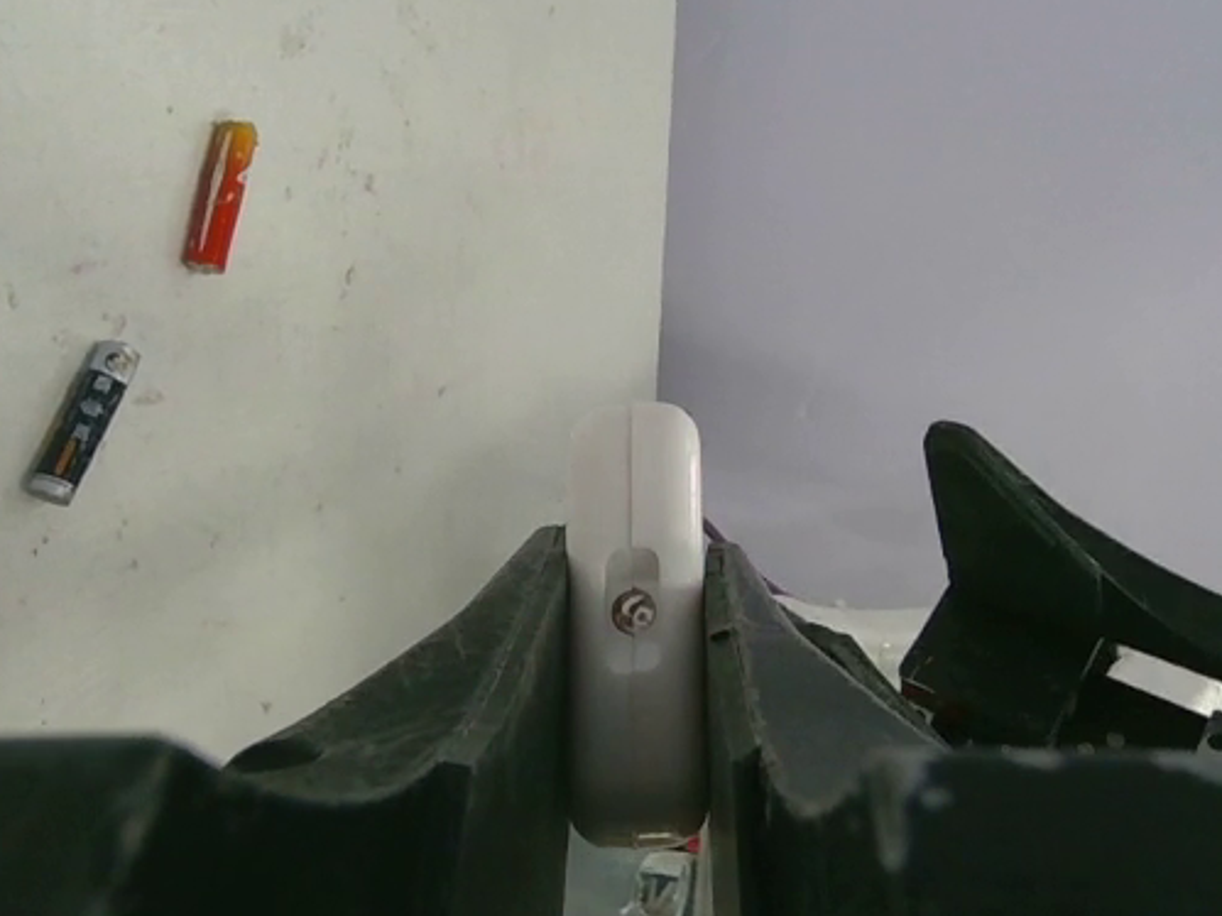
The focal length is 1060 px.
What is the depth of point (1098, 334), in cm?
77.8
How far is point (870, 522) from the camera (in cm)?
85.4
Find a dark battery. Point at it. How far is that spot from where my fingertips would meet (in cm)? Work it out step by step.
Where the fingertips would meet: at (645, 555), depth ≈ 14.9 cm
Dark battery: at (82, 422), depth ≈ 25.6 cm
Ahead = object depth - fingertip depth = 25.6 - 14.9 = 10.7 cm
Right of the fingertips ≈ -14.1 cm
Down from the fingertips ≈ -2.0 cm
Straight-line distance = sqrt(ahead^2 + right^2 + down^2) = sqrt(10.7^2 + (-14.1)^2 + (-2.0)^2) = 17.8 cm
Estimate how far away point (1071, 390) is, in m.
0.794
